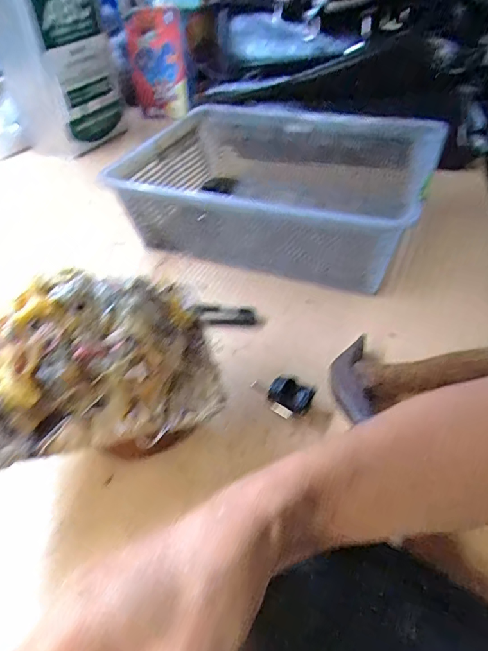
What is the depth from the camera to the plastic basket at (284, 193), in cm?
49.3
